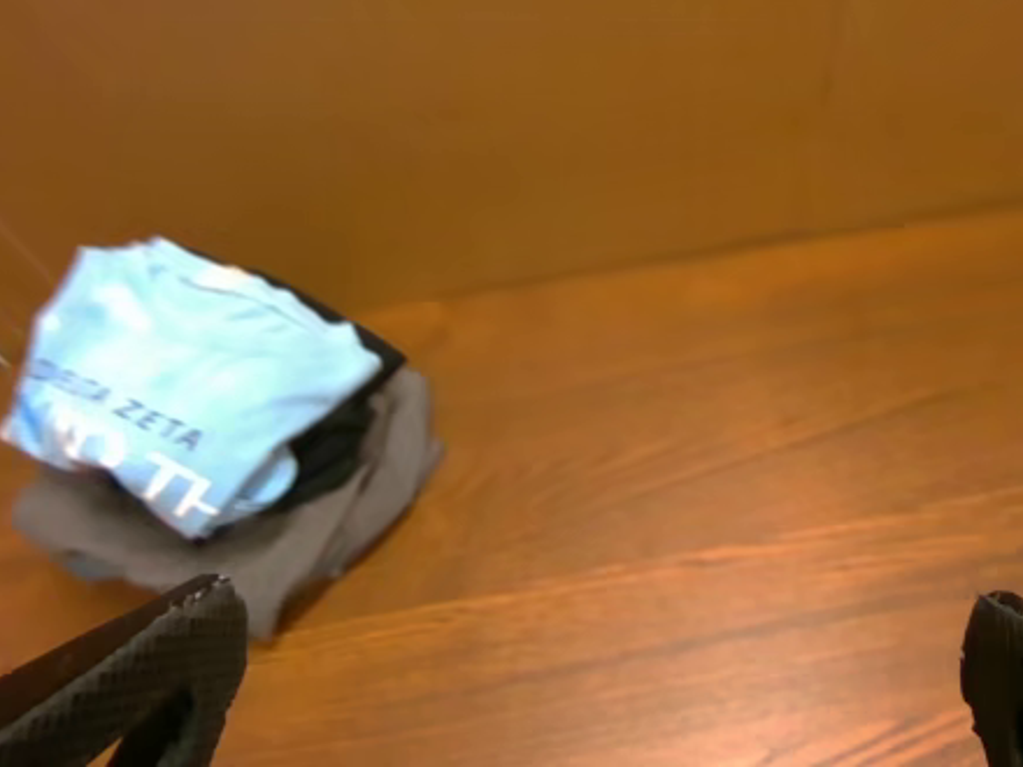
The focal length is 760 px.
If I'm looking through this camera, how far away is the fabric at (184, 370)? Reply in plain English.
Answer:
From where the picture was taken, the fabric at (184, 370) is about 21.4 inches away.
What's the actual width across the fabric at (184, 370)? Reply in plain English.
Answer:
The fabric at (184, 370) measures 8.1 inches across.
